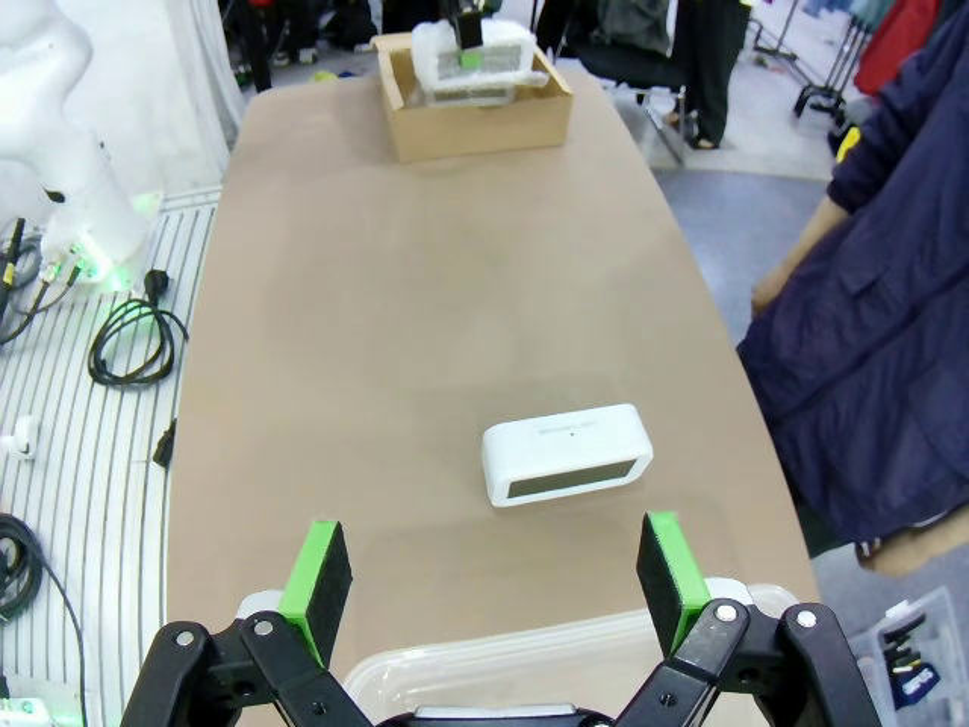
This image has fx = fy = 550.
What's the end-to-end length of the unwrapped clock? In inches, please. It comes to about 5.4 inches.
Compute the depth of the unwrapped clock in camera coordinates. In inches, please. The unwrapped clock sits about 16.6 inches away.
